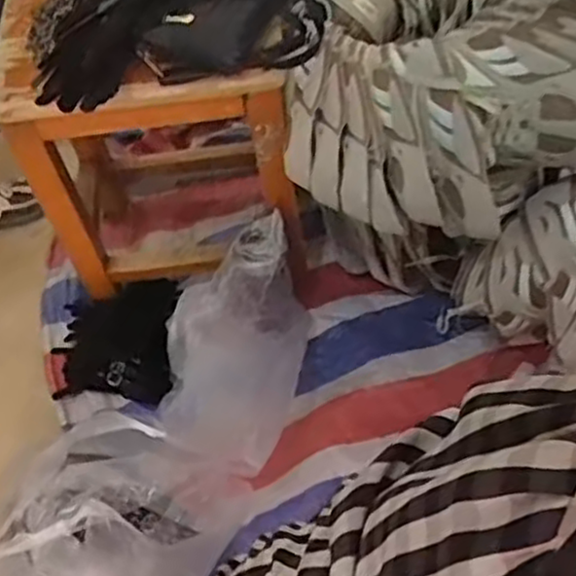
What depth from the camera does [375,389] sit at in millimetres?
998

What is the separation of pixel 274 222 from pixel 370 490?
641 millimetres

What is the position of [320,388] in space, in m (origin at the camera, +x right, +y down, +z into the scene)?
(0.045, 0.137, 1.007)

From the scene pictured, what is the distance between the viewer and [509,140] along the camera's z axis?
2.572 feet

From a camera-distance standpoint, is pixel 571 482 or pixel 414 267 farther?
pixel 414 267

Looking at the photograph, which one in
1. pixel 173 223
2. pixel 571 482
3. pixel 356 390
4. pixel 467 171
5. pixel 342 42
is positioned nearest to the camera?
pixel 571 482

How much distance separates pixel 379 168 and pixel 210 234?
1.441 ft

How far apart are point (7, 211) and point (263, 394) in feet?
1.841

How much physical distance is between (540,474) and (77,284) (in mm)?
996

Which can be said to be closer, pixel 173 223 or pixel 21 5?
pixel 21 5

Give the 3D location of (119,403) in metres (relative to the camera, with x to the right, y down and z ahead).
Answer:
(-0.233, 0.160, 1.033)

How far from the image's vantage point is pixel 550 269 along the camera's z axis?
0.816m

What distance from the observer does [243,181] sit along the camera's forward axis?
47.31 inches

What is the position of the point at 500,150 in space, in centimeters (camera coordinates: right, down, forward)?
(23.0, -14.8, 79.7)

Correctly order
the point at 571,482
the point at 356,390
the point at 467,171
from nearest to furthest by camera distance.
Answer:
the point at 571,482 → the point at 467,171 → the point at 356,390

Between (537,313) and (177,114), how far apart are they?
1.581 feet

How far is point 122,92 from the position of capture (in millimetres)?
793

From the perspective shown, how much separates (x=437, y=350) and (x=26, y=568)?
0.566 meters

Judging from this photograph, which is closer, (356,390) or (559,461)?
(559,461)

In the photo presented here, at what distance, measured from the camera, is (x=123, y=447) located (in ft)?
3.042

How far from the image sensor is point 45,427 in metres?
1.040

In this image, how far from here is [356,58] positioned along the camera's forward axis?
820 millimetres

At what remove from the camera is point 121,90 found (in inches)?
31.22
